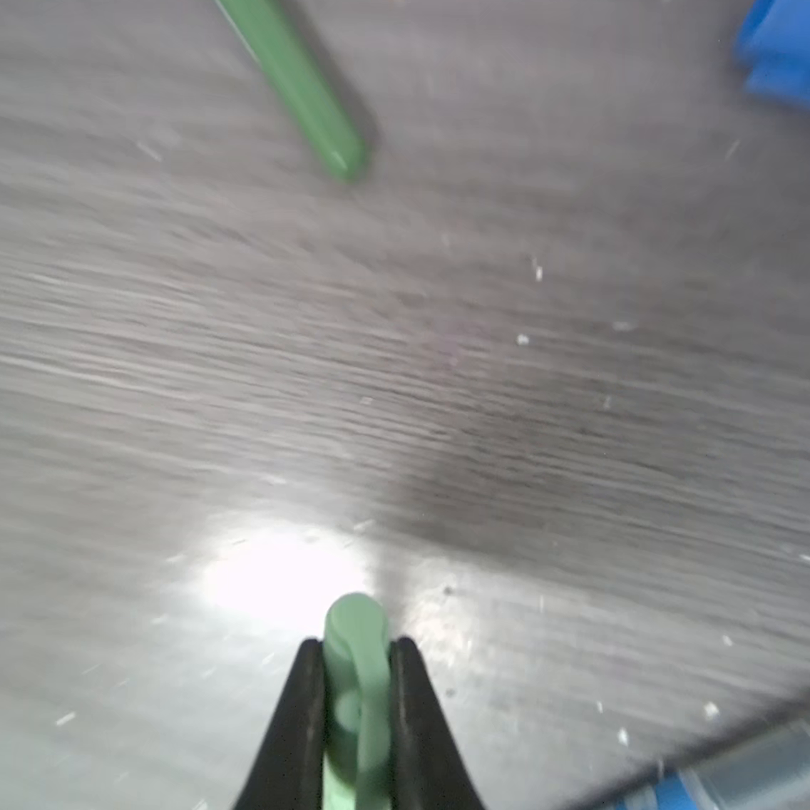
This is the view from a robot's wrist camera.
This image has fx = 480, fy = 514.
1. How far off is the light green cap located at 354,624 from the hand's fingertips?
1.5 cm
